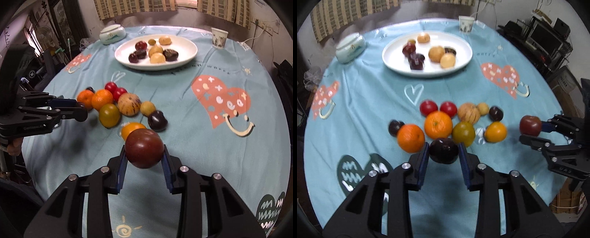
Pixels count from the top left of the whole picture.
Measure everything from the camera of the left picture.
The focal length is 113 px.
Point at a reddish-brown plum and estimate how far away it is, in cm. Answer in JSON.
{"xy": [144, 148], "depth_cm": 9.5}
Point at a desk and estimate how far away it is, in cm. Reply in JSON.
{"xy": [192, 146], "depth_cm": 16.2}
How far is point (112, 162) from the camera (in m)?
0.086
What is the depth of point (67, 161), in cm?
17.3
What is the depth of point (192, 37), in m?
0.368
